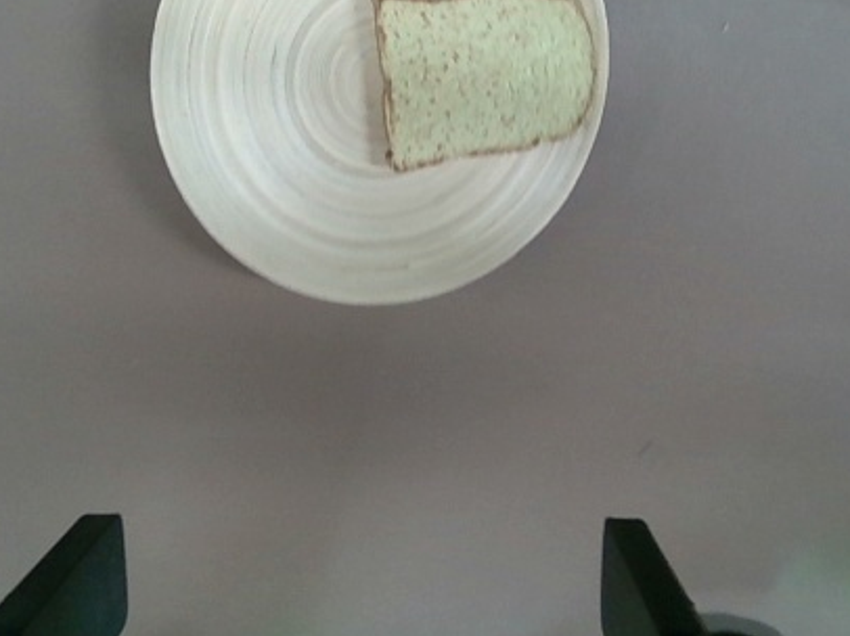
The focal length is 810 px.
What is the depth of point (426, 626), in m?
0.753
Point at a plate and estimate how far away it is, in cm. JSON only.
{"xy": [283, 63], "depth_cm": 52.2}
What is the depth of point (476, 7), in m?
0.520
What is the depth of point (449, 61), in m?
0.532
